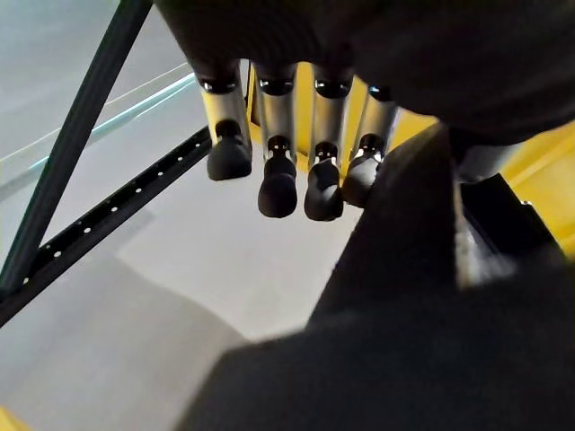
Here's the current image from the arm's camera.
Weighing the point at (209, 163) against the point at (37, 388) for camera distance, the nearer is the point at (209, 163).
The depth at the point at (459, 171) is seventy-eight millimetres.
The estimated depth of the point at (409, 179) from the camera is seventy-seven millimetres.
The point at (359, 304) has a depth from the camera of seventy-seven millimetres.
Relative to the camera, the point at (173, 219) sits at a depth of seven hundred eight millimetres.
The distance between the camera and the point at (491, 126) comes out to sixty-six millimetres.
